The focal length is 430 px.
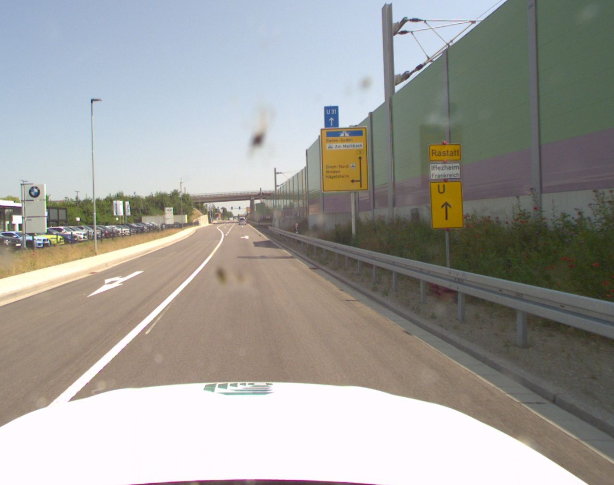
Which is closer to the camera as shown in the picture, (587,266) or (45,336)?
(45,336)

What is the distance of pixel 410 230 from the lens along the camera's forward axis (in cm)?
1380

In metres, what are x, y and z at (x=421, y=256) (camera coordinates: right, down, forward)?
(2.73, 0.33, 11.47)

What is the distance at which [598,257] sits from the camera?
6.57 metres

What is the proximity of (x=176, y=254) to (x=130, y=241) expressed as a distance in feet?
25.4

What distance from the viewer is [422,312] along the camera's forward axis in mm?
7461

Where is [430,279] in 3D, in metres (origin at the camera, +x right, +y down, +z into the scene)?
(1.95, 0.60, 7.61)

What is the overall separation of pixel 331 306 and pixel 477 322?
2.46 meters

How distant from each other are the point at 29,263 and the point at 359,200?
16064 mm

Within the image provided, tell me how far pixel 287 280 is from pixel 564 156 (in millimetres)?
6486

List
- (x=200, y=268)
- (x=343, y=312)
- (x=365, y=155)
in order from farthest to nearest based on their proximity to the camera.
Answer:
(x=365, y=155), (x=200, y=268), (x=343, y=312)

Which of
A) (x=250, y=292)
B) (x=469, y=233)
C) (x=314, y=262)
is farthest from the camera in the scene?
(x=314, y=262)

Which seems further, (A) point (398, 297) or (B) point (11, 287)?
(B) point (11, 287)

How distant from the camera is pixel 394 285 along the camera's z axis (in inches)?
415

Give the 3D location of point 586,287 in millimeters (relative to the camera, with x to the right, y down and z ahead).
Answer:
(3633, 582, 6530)

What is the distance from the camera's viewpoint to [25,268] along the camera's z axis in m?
13.3

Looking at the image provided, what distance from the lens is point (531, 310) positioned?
5.13 metres

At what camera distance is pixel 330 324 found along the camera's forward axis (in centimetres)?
671

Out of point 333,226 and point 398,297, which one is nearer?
point 398,297

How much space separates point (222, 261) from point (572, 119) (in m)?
12.1

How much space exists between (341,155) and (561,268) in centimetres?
1156

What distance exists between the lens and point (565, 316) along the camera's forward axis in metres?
4.67

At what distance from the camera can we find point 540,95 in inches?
386
